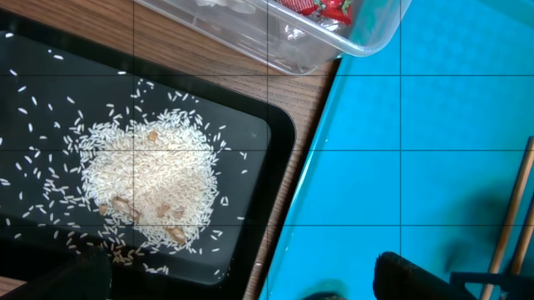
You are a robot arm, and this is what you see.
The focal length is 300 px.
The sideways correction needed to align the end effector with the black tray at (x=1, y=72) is 196 millimeters left.
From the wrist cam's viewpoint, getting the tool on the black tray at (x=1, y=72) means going up.
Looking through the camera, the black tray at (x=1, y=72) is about 242 millimeters away.
